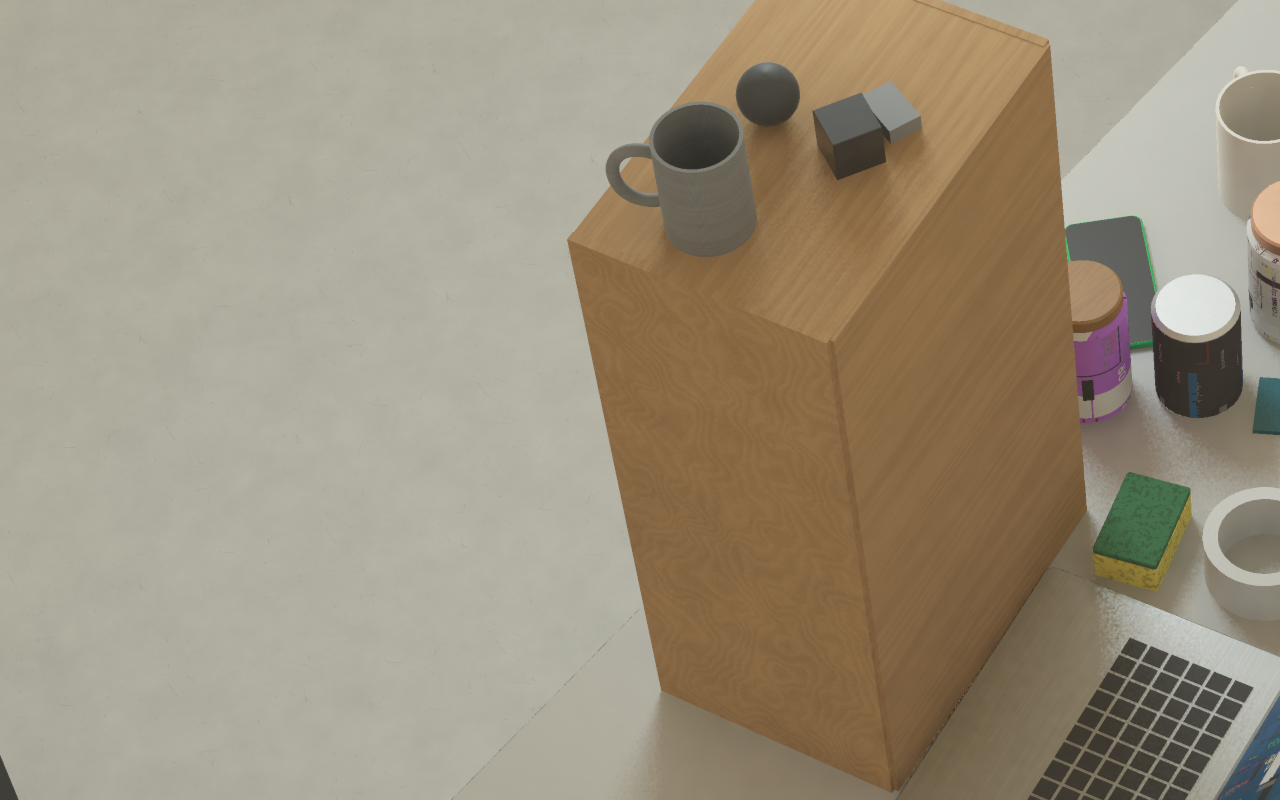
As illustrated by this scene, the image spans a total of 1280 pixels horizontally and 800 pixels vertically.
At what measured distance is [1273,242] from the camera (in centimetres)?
381.2

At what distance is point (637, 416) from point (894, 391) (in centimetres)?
21.0

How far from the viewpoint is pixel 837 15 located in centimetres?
343.0

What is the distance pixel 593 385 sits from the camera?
5.120m

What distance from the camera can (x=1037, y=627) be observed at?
3.743 meters

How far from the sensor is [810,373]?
10.741 ft

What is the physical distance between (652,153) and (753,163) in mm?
129

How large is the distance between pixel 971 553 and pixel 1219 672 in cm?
23.7

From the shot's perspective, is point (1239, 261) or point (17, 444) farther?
point (17, 444)

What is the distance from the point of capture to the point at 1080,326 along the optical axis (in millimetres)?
3781

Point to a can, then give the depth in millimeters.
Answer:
(1197, 346), 3792 millimeters

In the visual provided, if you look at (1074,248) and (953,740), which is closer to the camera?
(953,740)

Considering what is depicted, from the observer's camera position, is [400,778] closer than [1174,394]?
No

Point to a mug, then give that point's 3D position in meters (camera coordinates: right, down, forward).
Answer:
[695, 178], at (0.039, -0.156, 3.230)

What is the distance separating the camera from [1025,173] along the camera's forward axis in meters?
3.434

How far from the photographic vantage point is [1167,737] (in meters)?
3.660

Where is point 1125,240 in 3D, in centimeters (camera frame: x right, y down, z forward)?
(42.3, -13.9, 399.3)

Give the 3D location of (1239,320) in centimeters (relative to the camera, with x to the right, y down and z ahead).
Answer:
(49.8, -6.6, 380.6)

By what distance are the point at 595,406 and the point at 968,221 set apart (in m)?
1.760
